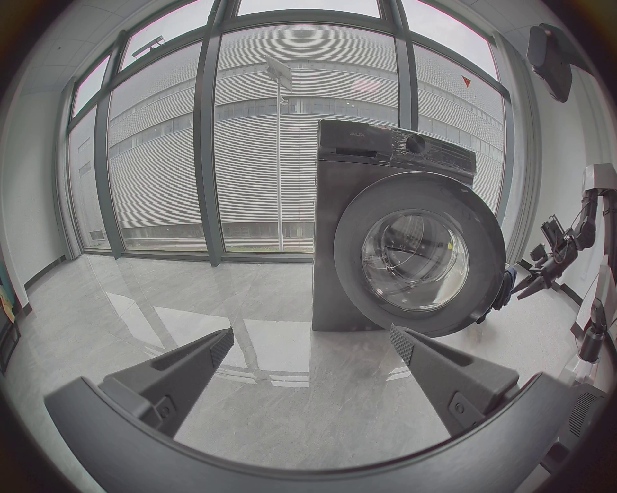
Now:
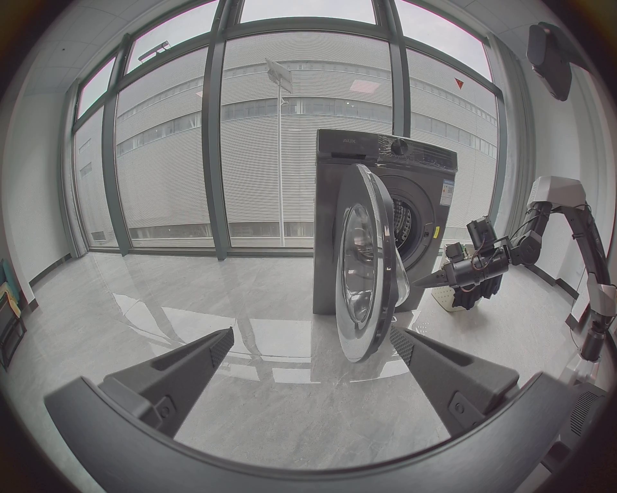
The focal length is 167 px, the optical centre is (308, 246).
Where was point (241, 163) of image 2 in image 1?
[237, 163]
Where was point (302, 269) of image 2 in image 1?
[301, 277]
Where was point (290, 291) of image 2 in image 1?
[288, 303]
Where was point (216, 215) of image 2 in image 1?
[208, 217]
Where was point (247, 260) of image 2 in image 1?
[243, 265]
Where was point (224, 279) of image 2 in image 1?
[217, 287]
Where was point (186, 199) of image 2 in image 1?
[179, 201]
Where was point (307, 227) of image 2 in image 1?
[307, 228]
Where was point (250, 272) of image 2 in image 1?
[245, 279]
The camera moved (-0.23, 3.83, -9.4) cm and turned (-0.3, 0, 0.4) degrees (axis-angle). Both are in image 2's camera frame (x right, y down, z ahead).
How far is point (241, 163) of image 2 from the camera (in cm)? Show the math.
Same point in image 1: (237, 163)
Lens distortion: too large to triangulate
Estimated depth: about 121.2 cm
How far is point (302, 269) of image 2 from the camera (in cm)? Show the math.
Same point in image 1: (301, 277)
Lens distortion: small
Without the rotation = (301, 277) rotated by (0.3, 0, -0.4) degrees = (301, 276)
Parallax in y = 276 - 269 = 7 px, too small to triangulate
Estimated depth: about 127.4 cm
